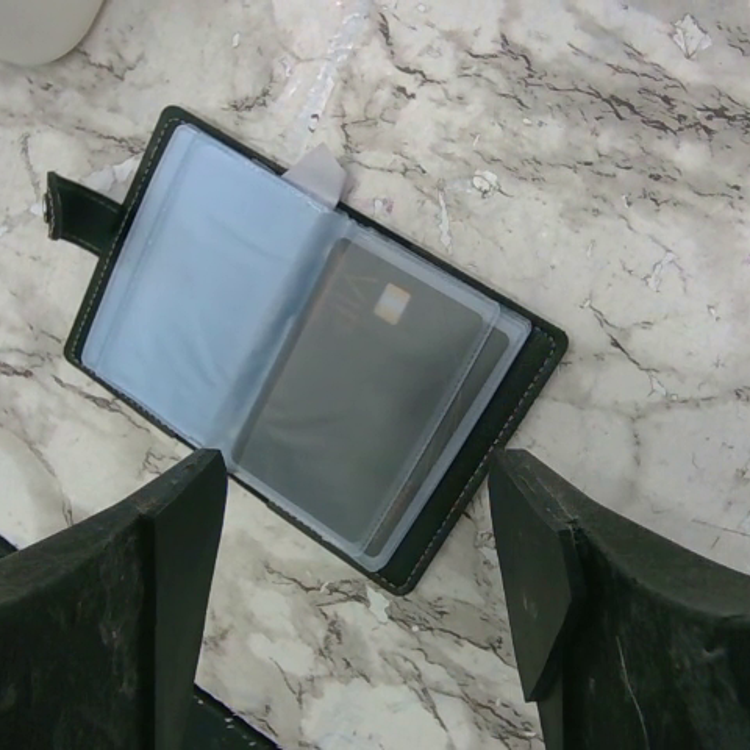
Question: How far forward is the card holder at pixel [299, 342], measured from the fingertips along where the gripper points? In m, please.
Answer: 0.070

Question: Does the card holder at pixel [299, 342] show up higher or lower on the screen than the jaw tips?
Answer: higher

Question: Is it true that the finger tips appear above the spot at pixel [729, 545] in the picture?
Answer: yes

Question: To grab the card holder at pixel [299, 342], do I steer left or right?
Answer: left

